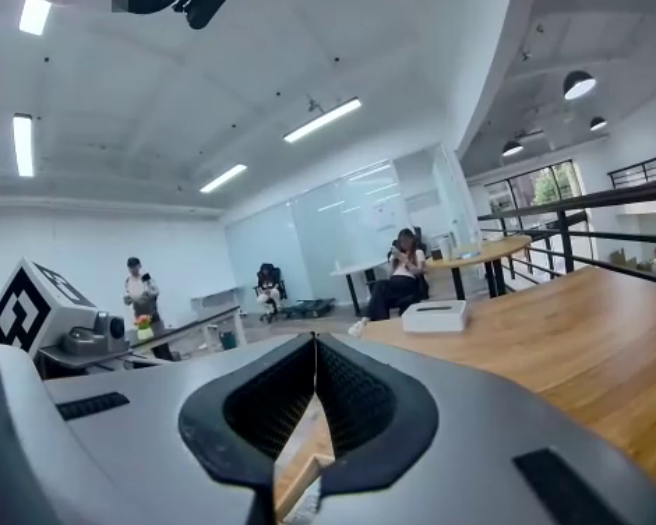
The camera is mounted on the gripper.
[request] For my depth test, please say which of pixel (229, 76) and pixel (419, 179) is the farther object.
A) pixel (229, 76)
B) pixel (419, 179)
[reply] B)
[request] nearer the camera? pixel (316, 97) or pixel (211, 207)
A) pixel (316, 97)
B) pixel (211, 207)
[reply] A)
[request] distance camera pixel (486, 320)
A) 0.16 m
B) 0.39 m
C) 0.60 m
D) 0.25 m
[reply] C)
[request] Pixel (313, 41) is how far from the camera?
A) 1.78 m
B) 3.19 m
[reply] A)
[request] From where this photo was taken, how far away is pixel (482, 208)?
A) 2.60 m
B) 4.86 m
[reply] B)
[request] Pixel (211, 207) from pixel (486, 320), distance?
A) 2.93 m
B) 5.28 m
[reply] B)
